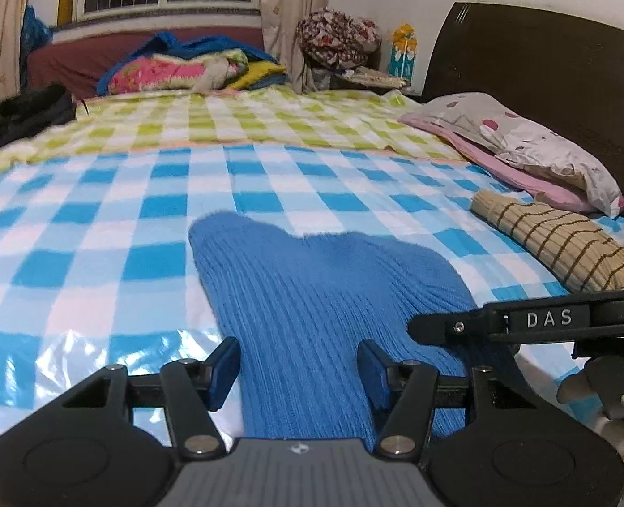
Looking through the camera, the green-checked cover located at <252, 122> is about 71 cm away.
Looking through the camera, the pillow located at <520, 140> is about 69 cm away.
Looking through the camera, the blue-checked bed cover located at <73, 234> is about 28 cm away.
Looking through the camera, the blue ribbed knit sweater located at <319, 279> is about 20 cm away.
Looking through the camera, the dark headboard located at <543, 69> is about 85 cm away.
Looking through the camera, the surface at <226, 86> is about 154 cm away.
